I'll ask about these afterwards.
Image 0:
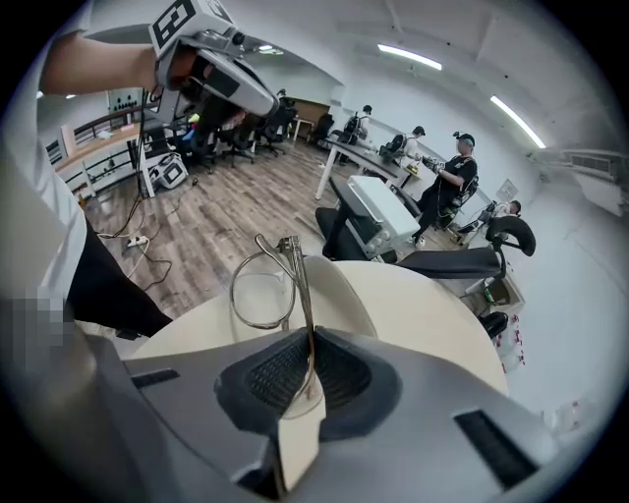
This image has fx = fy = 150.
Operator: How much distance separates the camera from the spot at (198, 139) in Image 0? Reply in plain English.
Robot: 1177 millimetres or so.
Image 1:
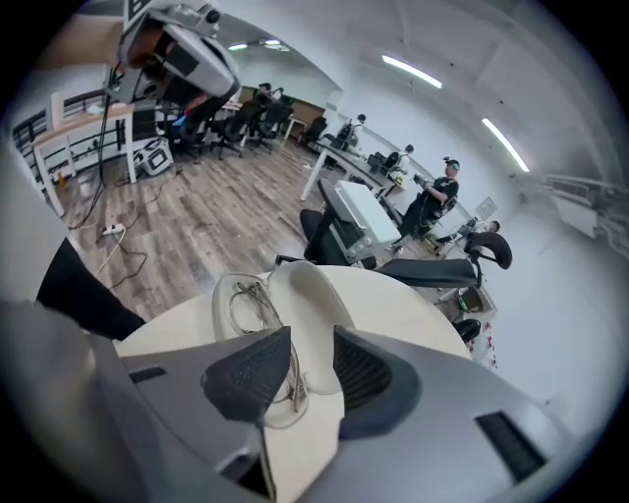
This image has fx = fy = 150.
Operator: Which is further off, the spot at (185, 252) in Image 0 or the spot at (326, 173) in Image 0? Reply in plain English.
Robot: The spot at (326, 173) in Image 0 is more distant.
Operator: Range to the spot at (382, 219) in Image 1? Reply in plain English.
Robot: Roughly 761 millimetres.
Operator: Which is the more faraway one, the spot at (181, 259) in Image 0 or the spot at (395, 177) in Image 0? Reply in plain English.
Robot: The spot at (395, 177) in Image 0, it's more distant.
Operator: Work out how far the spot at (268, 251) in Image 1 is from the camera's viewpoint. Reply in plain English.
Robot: Roughly 1164 millimetres from the viewpoint.
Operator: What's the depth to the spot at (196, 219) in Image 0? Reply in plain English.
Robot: About 1086 millimetres.
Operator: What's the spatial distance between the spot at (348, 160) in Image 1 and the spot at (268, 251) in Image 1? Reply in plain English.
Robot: Somewhere around 1167 millimetres.
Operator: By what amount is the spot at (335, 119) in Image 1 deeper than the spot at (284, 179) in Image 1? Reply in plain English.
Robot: Estimated 1266 millimetres.
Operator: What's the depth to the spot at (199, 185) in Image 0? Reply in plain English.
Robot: Close to 1363 millimetres.
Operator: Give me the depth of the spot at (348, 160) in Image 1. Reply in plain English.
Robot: Estimated at 1320 millimetres.
